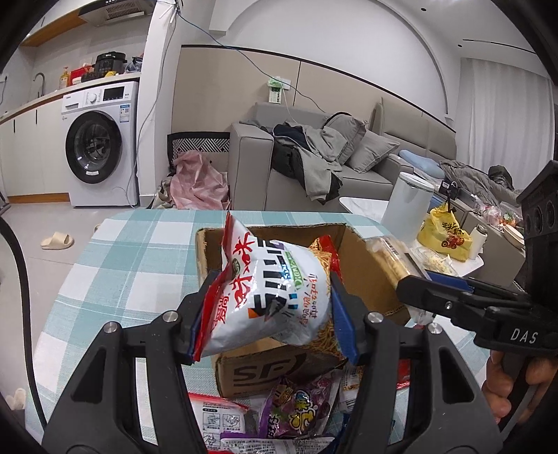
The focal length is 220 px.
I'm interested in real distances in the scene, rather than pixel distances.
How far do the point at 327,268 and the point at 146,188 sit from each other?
6.490 feet

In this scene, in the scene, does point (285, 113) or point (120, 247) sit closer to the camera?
point (120, 247)

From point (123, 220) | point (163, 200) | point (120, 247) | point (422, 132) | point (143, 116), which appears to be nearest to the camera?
point (120, 247)

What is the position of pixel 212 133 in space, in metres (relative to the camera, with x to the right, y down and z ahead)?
(-0.705, -0.999, 2.305)

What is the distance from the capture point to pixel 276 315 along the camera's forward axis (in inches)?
3.41

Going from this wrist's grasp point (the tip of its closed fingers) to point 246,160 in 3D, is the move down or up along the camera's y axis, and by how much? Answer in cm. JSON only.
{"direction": "up", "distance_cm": 47.8}

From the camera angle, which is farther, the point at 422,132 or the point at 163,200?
the point at 422,132

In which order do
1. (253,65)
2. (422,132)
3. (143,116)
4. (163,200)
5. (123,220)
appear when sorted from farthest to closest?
(422,132)
(253,65)
(163,200)
(143,116)
(123,220)

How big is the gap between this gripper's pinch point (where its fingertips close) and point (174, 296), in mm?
271

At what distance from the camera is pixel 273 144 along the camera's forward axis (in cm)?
155.5

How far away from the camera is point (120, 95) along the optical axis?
1152 millimetres

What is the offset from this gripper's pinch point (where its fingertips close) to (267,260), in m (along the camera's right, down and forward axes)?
(-0.002, -0.015, -0.031)

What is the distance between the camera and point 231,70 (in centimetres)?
209.8

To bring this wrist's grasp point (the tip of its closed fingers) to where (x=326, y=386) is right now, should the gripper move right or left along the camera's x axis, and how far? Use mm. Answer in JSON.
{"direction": "right", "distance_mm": 58}

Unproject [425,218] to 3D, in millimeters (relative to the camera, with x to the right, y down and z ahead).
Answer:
(791, 0, 911)

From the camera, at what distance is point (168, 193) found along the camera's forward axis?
180.3 centimetres

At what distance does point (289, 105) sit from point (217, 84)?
93.4cm

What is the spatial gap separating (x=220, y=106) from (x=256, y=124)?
1.707 ft

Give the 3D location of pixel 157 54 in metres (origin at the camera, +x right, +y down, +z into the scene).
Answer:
(-0.933, -1.317, 1.151)

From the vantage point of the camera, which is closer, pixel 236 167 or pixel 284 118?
pixel 236 167

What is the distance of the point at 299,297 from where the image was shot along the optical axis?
91mm

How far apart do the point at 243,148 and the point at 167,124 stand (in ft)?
3.776

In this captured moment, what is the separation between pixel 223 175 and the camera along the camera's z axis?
93.43 inches

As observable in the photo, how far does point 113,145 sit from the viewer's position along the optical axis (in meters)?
1.296

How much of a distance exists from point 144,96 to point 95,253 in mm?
1562

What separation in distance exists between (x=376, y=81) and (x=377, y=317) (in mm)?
3427

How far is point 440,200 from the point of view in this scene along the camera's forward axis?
112.8 cm
